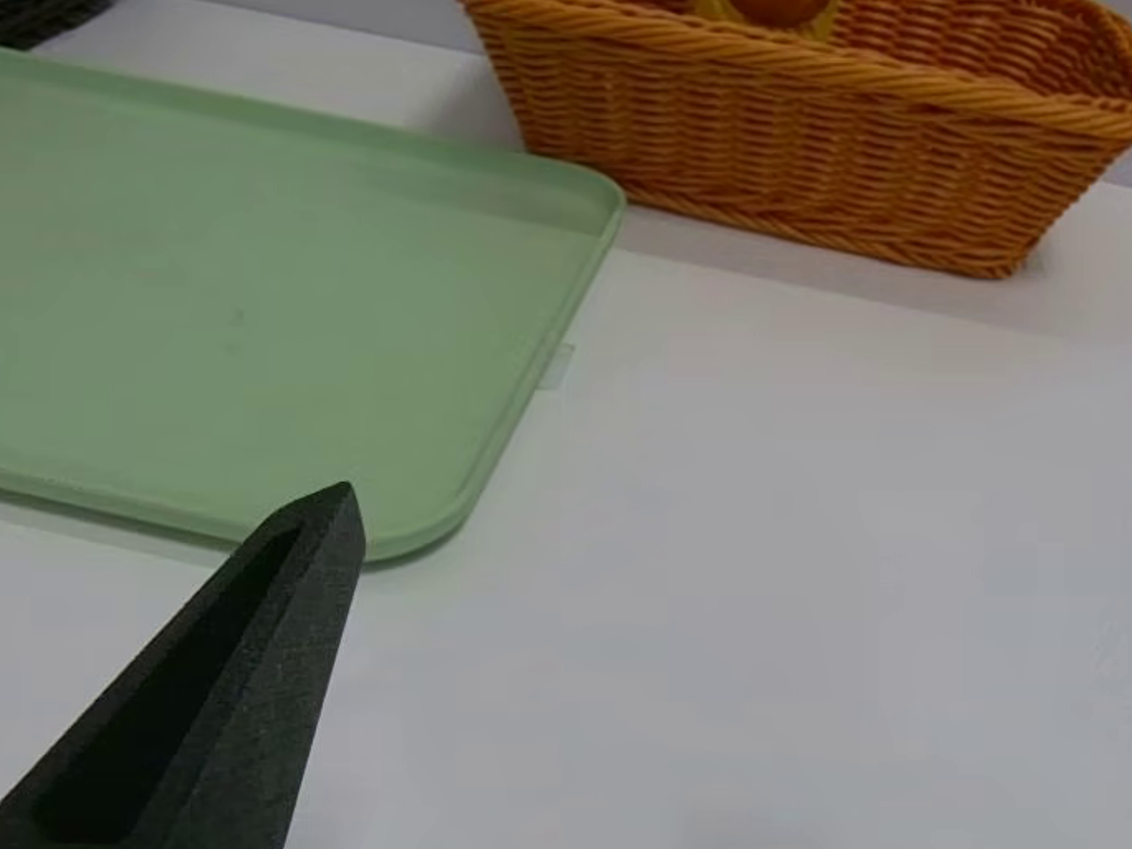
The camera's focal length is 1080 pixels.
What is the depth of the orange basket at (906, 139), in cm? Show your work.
True span: about 25.4 cm
Edges: (476, 28), (1121, 153)
Span in pixels = sqrt((1121 - 476)^2 + (153 - 28)^2) = 657 px
Distance = focal length * true span / span in pixels = 1080 * 25.4 / 657 = 41.8 cm
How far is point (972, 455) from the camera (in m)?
0.368
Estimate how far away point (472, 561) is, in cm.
29.5
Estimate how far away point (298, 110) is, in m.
0.474
